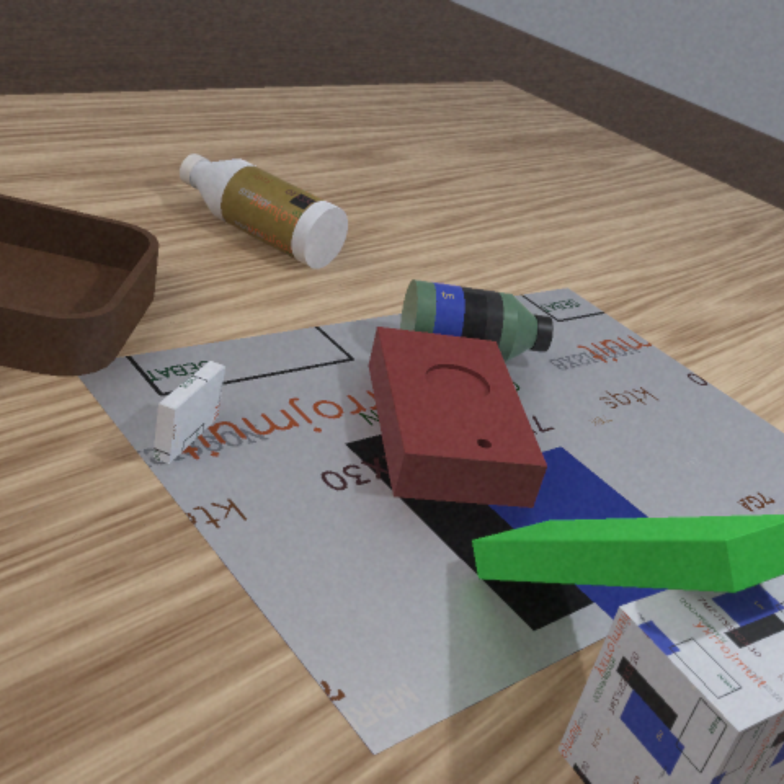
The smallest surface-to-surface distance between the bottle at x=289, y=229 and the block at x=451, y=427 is 151 millimeters.
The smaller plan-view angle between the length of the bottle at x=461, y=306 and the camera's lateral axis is 6°.
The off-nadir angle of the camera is 59°.
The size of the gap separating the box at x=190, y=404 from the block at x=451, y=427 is 111 millimeters.
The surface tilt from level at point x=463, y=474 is 90°.
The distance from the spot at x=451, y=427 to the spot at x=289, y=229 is 302 millimeters.
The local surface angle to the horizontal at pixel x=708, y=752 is 90°.
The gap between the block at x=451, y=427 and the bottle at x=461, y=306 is 6 millimeters.
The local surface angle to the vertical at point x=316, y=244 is 0°.
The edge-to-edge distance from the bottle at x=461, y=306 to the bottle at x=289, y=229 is 111 millimeters.
